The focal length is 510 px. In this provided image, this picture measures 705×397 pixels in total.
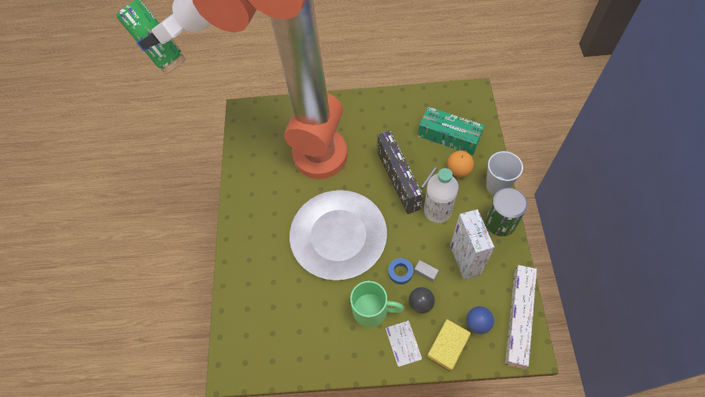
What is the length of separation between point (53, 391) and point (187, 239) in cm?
71.1

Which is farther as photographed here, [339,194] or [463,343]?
[339,194]

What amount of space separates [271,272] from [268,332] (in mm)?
139

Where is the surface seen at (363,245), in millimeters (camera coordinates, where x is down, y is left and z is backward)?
(111, -27, -1209)

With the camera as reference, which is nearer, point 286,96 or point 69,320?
point 286,96

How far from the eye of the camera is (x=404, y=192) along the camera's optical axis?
119.6cm

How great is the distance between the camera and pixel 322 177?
1.293m

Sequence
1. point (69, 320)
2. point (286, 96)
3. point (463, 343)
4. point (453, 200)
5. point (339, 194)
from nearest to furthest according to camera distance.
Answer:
1. point (463, 343)
2. point (453, 200)
3. point (339, 194)
4. point (286, 96)
5. point (69, 320)

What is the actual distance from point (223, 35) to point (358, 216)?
176.2cm

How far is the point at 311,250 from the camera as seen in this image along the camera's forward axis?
1207 mm

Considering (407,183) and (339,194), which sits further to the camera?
(339,194)

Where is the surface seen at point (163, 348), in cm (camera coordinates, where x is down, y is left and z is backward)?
(55.5, 70.1, -189.5)

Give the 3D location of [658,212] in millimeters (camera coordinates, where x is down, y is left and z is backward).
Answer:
(33, -732, -1222)

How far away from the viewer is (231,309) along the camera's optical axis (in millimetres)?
1159

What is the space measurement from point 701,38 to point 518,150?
46.61 inches

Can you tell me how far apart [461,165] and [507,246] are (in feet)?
0.727

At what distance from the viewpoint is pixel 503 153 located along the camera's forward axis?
120.2 cm

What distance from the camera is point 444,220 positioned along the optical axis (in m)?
1.221

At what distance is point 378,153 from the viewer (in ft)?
4.338

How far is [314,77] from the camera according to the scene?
1015 millimetres

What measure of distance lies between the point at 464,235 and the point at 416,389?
932 millimetres

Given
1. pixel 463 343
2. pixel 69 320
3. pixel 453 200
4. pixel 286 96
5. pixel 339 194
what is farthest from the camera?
pixel 69 320

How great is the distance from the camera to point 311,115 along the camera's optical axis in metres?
1.112
